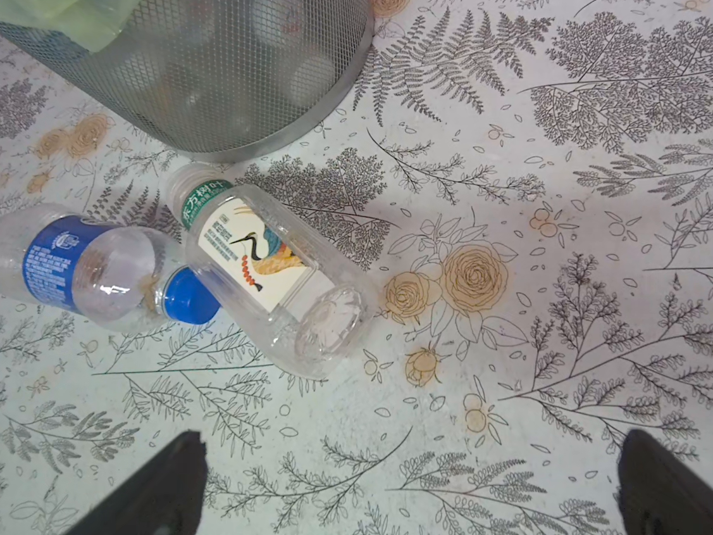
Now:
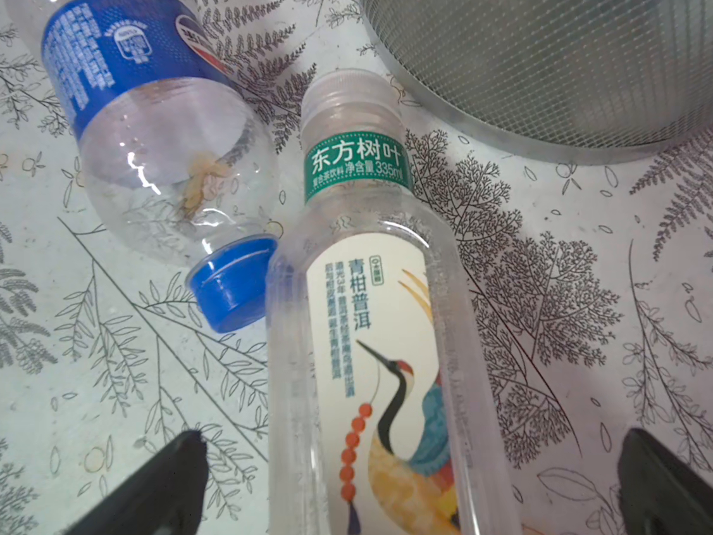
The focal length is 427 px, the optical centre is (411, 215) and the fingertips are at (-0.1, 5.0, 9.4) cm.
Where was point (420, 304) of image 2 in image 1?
[248, 213]
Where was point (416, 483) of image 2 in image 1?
[273, 258]
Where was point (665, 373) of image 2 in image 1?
[414, 165]
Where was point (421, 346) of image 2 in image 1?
[255, 224]
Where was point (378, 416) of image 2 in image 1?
[250, 255]
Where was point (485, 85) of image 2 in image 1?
[243, 124]
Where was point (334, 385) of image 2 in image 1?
[229, 262]
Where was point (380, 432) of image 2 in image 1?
[253, 258]
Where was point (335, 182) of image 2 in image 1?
[196, 214]
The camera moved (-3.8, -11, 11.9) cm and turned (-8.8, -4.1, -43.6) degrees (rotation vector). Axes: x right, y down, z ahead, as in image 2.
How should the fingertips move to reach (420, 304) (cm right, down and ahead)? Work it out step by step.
In image 1: (248, 213)
Lens distortion: small
Corrected for the turn = (248, 213) rotated by (8.8, 4.1, 43.6) degrees = (345, 51)
Disparity in y = 51 - 304 = -253 px
Pixels from centre = 51 - 215 = -164 px
Depth = (focal length × move down - pixels from centre × move ahead) / disparity = (427 × (-11) - (-164) × 11.9) / (-253) = (-4697 - (-1951.6)) / (-253) = -2745.4 / (-253) = 10.9 cm
Right of the camera ≈ 0.2 cm
Down from the camera ≈ 2.1 cm
Offset = (right, down, depth) - fingertips = (0.2, 2.1, 10.9) - (-0.1, 5.0, 9.4) = (0.3, -2.9, 1.5) cm
If I closed now, would that point be between the fingertips? no
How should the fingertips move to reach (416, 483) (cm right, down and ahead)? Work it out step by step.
In image 1: (273, 258)
Lens distortion: small
Corrected for the turn = (273, 258) rotated by (8.8, 4.1, 43.6) degrees = (334, 103)
Disparity in y = 103 - 483 = -380 px
Pixels from centre = 103 - 215 = -112 px
Depth = (focal length × move down - pixels from centre × move ahead) / disparity = (427 × (-11) - (-112) × 11.9) / (-380) = (-4697 - (-1332.8)) / (-380) = -3364.2 / (-380) = 8.9 cm
Right of the camera ≈ 0.1 cm
Down from the camera ≈ 5.2 cm
Offset = (right, down, depth) - fingertips = (0.1, 5.2, 8.9) - (-0.1, 5.0, 9.4) = (0.2, 0.2, -0.5) cm
If I closed now, would that point be between the fingertips? yes
